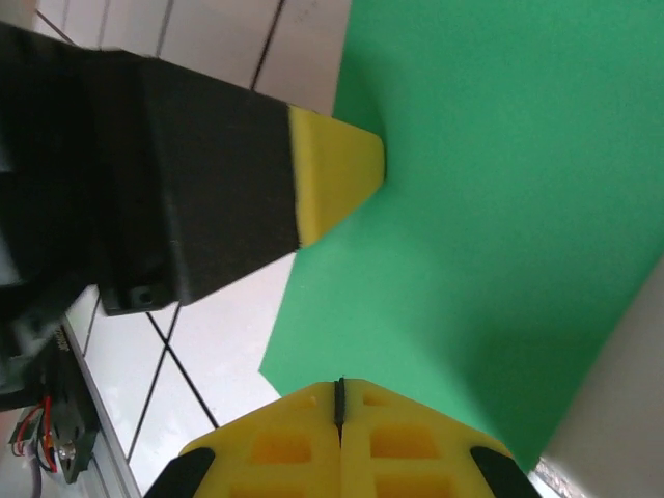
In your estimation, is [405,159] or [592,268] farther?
[405,159]

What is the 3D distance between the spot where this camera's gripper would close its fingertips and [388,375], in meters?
0.04

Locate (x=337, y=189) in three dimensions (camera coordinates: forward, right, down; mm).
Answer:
(109, 2, -17)

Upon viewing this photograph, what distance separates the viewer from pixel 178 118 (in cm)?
8.8

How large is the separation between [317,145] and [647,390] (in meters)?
0.09

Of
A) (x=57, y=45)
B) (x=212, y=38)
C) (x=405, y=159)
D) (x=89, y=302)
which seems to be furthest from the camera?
(x=89, y=302)

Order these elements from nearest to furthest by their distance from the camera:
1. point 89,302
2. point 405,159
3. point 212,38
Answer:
1. point 405,159
2. point 212,38
3. point 89,302

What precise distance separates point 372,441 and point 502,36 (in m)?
0.10

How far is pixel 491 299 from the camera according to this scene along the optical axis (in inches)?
4.20

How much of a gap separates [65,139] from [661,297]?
5.05 inches

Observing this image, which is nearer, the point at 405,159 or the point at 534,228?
the point at 534,228

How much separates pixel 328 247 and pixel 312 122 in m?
0.06

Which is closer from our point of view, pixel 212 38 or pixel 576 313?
pixel 576 313

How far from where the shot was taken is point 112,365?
0.28m

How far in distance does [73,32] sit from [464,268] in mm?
391

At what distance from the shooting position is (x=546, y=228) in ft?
0.32

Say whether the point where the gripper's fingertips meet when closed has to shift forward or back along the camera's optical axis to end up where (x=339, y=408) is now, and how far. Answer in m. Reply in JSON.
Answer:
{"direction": "back", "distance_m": 0.017}

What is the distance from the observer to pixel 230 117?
91 millimetres

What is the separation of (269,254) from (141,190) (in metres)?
0.03

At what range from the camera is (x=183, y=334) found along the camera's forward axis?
21.3 cm

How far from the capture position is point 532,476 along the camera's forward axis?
99mm

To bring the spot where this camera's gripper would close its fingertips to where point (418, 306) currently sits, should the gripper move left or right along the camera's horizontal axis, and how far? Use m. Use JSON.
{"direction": "right", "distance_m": 0.024}

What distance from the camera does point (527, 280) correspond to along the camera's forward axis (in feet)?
0.33

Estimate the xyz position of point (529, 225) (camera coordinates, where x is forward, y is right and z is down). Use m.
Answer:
(0.100, 0.049, -0.007)

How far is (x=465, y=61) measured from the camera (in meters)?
0.11

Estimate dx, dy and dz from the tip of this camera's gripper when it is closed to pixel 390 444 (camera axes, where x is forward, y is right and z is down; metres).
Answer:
(-0.021, 0.008, -0.001)

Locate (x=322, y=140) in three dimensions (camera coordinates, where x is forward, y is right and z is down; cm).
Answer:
(10.0, -0.2, -2.8)
